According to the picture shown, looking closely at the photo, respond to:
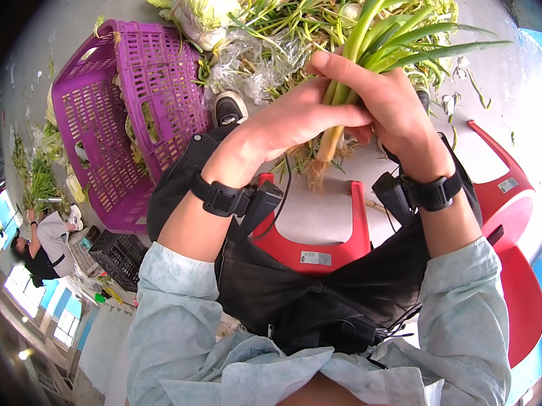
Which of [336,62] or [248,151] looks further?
[248,151]

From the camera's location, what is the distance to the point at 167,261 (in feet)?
0.734

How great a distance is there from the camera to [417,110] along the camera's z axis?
0.457 ft

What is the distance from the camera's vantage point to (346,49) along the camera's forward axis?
142mm

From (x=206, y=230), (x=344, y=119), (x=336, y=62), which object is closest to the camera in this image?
(x=336, y=62)

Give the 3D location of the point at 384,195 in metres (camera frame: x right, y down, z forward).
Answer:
(0.125, -0.008, 0.207)

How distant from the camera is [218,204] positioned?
22.2cm

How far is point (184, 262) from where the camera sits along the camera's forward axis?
231mm

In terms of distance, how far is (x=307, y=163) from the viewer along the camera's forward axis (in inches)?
30.36

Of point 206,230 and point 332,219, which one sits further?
point 332,219

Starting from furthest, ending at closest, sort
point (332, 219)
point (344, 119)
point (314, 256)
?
point (332, 219) → point (314, 256) → point (344, 119)

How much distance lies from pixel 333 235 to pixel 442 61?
93.0 centimetres

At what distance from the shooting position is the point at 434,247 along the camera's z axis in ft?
0.689

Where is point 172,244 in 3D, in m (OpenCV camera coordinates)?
(-0.120, 0.049, 0.229)

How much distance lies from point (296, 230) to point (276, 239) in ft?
1.421

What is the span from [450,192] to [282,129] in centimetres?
18.5

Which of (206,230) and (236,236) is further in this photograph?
(236,236)

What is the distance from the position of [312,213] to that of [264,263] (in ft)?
1.926

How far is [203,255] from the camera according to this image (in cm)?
24.6

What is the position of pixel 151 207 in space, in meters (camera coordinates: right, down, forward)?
(-0.201, 0.007, 0.310)

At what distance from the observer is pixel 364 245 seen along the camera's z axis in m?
0.546

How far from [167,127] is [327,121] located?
47.1 cm

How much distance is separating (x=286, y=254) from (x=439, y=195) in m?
0.383
